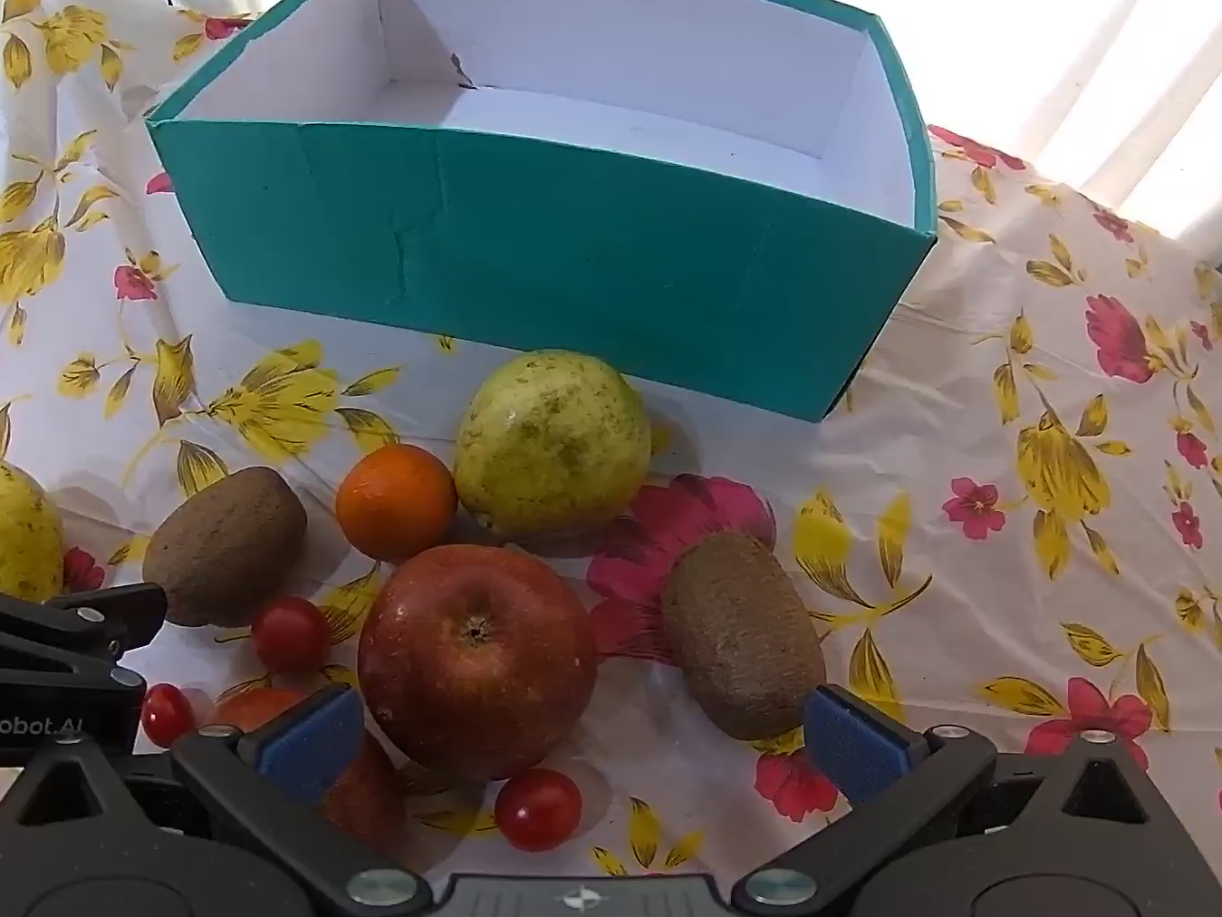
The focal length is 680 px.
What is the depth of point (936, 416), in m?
0.276
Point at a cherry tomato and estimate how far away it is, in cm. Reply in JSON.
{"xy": [538, 807], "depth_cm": 18.9}
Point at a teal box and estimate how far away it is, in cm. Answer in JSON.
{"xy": [669, 169], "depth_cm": 17.4}
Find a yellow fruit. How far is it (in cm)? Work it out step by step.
Location: (553, 444)
Endpoints: (457, 444), (650, 444)
Span in the image = 650 - 457 = 193 px
Real span ~ 6.1 cm
Depth = focal length * real span / span in the image = 680 * 6.1 / 193 = 21.5 cm
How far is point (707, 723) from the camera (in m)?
0.220
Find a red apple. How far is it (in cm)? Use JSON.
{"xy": [478, 648], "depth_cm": 17.3}
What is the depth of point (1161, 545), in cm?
26.3
